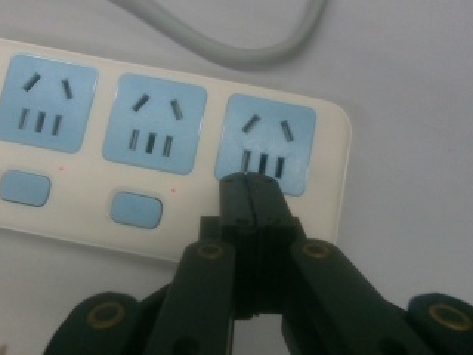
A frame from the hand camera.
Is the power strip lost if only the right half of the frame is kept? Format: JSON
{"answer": "yes"}
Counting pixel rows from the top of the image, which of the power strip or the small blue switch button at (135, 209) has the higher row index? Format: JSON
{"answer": "the small blue switch button"}
